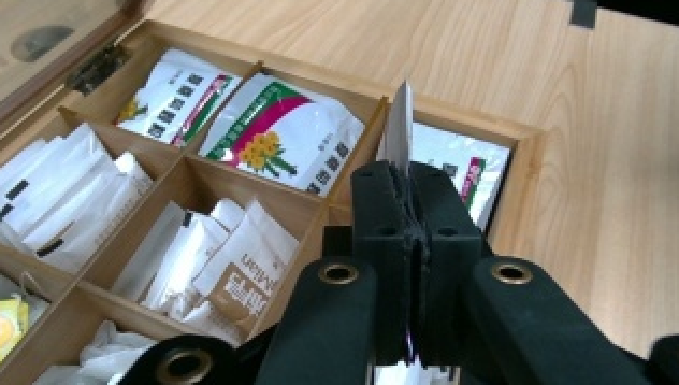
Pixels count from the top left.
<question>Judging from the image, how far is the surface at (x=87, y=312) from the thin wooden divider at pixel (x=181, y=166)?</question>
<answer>7.0 cm</answer>
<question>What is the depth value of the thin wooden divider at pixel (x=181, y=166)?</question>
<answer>20.8 cm</answer>
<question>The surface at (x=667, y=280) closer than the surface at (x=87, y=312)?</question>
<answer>nope</answer>
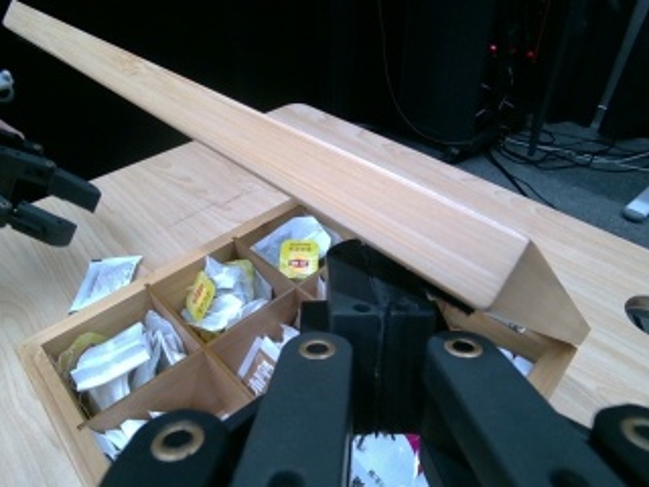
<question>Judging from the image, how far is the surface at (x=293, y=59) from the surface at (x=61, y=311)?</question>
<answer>134.6 cm</answer>
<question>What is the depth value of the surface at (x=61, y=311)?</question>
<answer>37.2 cm</answer>
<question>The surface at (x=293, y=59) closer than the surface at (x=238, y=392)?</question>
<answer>nope</answer>
